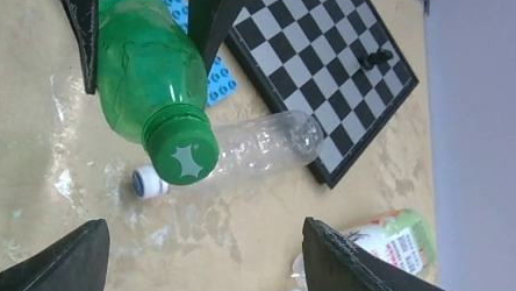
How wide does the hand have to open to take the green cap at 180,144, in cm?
2.8 centimeters.

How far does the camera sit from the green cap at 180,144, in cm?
18.9 centimeters.

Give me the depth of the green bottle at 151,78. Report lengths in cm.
21.3 centimeters.

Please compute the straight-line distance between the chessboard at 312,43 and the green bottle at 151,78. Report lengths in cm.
44.6 centimeters.

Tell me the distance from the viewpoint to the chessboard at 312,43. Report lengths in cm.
60.7 centimeters.

